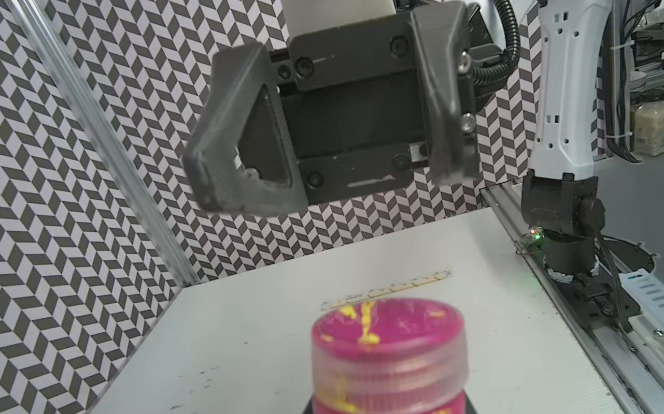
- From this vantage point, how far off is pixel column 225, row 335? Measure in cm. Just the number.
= 63.8
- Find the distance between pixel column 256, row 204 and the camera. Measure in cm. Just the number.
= 11.5
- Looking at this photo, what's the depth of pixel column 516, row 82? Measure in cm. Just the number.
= 62.5
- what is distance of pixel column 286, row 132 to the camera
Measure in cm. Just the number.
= 15.7
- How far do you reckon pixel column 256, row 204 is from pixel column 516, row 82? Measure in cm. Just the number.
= 67.6
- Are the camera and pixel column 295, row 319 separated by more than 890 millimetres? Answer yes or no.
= No.
